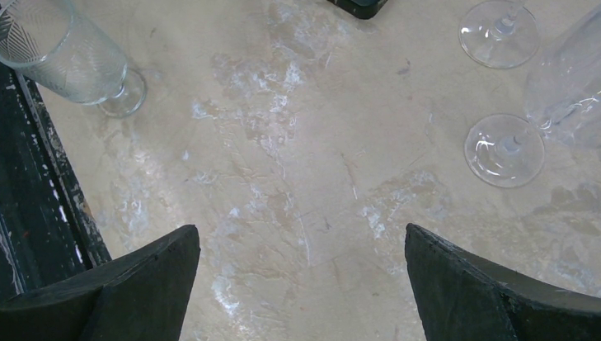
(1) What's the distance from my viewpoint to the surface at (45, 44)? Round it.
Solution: About 12 in.
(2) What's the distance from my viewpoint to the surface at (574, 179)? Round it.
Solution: About 12 in.
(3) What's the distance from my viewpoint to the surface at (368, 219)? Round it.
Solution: About 12 in.
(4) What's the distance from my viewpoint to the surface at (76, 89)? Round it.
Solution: About 12 in.
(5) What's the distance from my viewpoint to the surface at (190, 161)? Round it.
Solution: About 14 in.
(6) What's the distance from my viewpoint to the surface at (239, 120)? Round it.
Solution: About 14 in.
